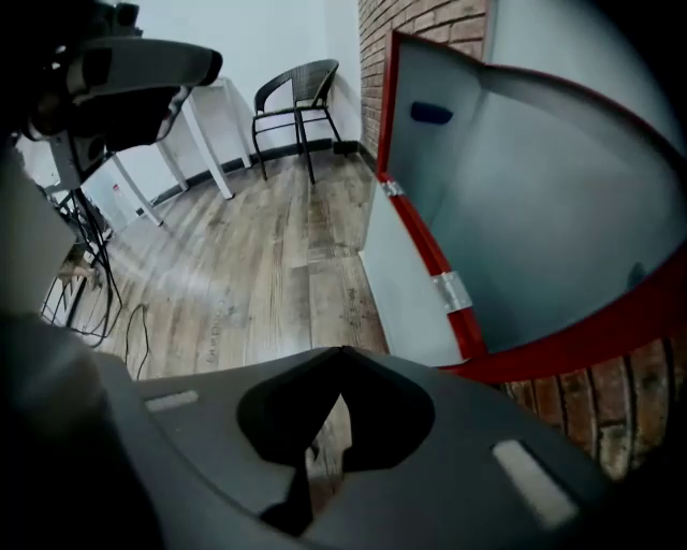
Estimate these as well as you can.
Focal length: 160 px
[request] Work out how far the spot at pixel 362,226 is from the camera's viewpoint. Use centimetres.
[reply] 63.4
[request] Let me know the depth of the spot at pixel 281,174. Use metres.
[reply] 0.967
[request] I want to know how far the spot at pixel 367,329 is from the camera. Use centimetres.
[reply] 41.7
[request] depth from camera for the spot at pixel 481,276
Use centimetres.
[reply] 26.5
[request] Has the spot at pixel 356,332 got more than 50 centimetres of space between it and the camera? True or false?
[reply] false
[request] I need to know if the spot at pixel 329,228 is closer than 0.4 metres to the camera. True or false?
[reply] false
